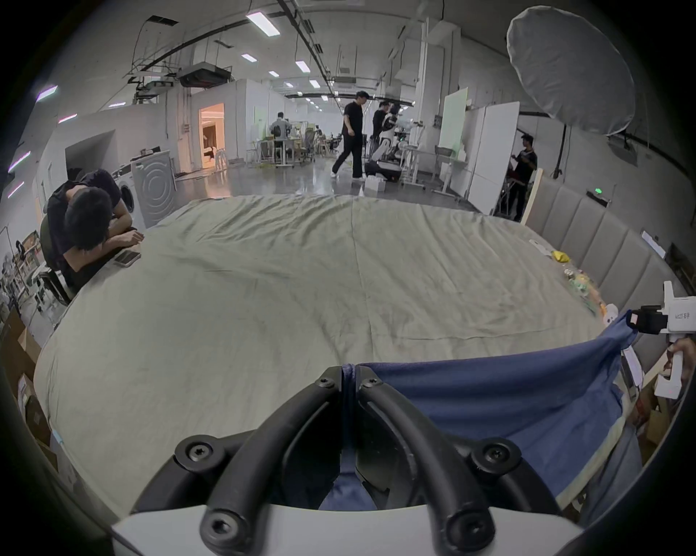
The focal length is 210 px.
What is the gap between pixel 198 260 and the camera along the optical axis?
433mm

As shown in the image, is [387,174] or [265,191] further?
[387,174]

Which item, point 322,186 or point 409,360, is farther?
point 322,186

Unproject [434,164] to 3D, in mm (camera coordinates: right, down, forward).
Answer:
(2234, -2971, 4507)

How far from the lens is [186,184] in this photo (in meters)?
3.76

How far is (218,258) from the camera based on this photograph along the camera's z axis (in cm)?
44.7

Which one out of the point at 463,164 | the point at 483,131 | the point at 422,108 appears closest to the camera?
the point at 483,131

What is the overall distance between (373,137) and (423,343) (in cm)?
441.7

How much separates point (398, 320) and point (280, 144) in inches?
238.71

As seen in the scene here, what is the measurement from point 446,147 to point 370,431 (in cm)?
453.1

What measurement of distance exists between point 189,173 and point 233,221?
7.21 meters

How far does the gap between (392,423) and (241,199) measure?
101.5cm

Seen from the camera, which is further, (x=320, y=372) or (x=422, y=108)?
(x=422, y=108)

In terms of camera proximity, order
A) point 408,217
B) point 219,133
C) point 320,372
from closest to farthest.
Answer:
point 320,372
point 408,217
point 219,133

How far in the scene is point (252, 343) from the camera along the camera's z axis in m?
0.28

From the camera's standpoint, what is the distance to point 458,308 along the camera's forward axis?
1.236ft

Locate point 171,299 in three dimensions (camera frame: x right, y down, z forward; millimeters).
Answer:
(-367, 43, 324)

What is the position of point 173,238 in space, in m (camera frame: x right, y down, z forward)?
(-0.590, -0.136, 0.525)

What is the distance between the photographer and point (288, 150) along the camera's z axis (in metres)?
4.85

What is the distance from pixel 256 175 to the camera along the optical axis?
3.89 metres

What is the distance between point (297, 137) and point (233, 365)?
20.872 feet

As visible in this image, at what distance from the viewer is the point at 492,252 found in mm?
601

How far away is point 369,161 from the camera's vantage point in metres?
3.48
